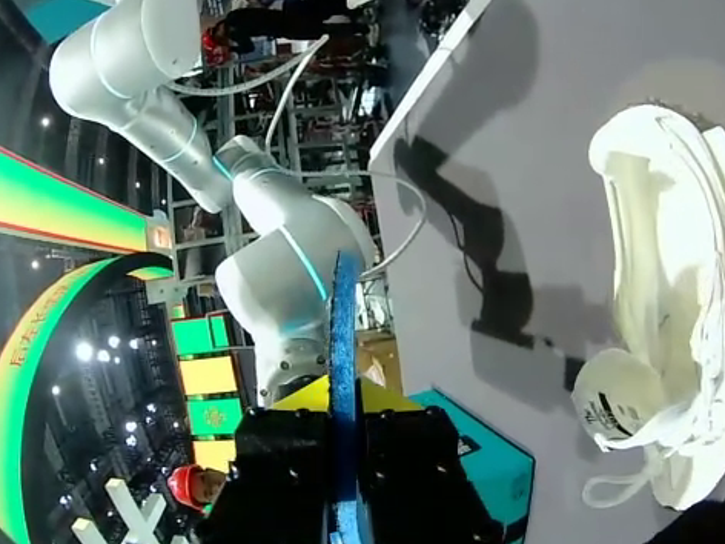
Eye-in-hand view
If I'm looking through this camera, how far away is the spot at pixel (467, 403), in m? 0.558
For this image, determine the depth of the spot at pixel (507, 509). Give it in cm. 35.2
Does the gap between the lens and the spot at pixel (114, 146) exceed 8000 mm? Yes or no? No
